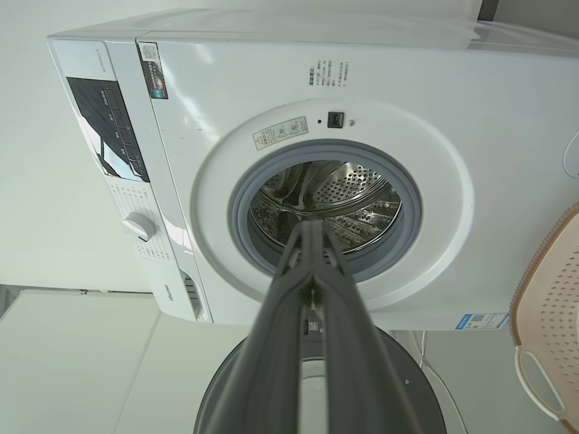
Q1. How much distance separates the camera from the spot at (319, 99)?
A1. 15.5 in

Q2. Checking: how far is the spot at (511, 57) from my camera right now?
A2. 13.1 in

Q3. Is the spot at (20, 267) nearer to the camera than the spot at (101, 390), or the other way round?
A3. The spot at (101, 390)

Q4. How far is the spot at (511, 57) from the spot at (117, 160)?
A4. 22.0 in

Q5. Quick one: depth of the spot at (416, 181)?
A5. 18.4 in

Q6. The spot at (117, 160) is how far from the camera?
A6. 18.6 in

